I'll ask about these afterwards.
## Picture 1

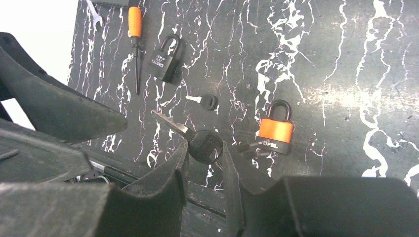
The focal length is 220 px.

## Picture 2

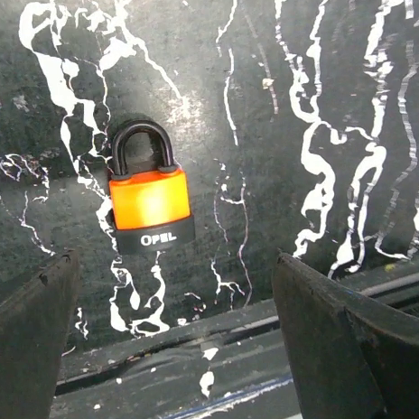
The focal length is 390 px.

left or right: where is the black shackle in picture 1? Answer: right
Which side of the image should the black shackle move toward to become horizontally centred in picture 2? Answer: right
